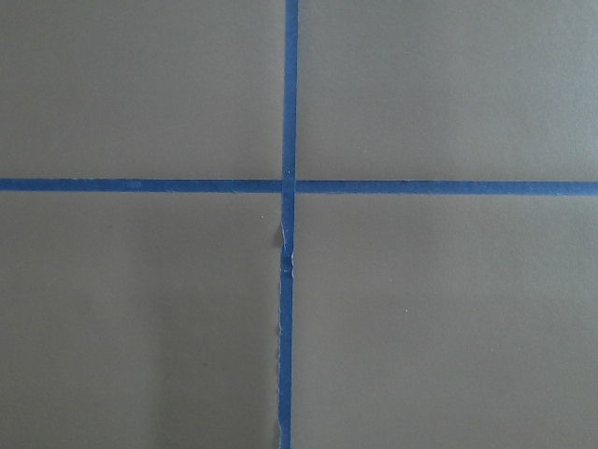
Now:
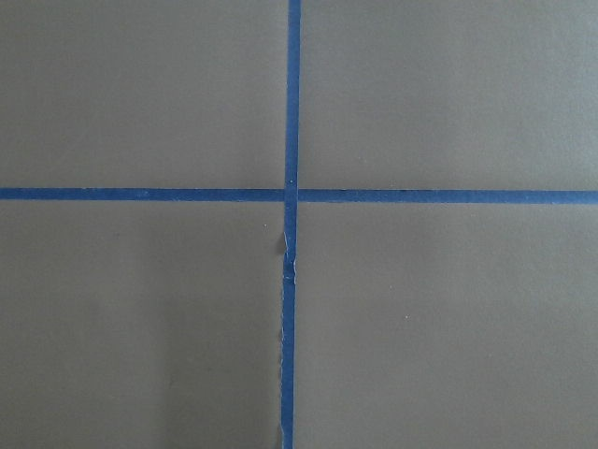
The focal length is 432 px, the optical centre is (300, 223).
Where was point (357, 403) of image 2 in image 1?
[356, 398]
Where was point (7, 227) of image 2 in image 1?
out of view
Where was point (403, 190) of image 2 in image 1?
[403, 181]
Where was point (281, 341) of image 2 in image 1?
[279, 336]
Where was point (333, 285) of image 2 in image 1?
[331, 279]
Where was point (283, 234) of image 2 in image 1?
[280, 226]
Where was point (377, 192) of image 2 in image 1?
[377, 183]
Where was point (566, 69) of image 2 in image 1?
[572, 56]
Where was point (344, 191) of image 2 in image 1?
[343, 182]
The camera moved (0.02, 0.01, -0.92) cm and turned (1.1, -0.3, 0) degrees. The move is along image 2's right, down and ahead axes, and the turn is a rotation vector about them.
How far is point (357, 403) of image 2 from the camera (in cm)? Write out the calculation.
Same point in image 1: (356, 398)
Lens distortion: small
Corrected for the turn = (356, 398) rotated by (-1.1, 0.3, 0) degrees = (359, 408)
Disparity in y = 408 − 403 = 5 px, too small to triangulate
Depth ≈ 33.6 cm
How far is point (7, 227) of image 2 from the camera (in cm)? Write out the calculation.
Same point in image 1: out of view, so can't triangulate
Depth ≈ 35.7 cm
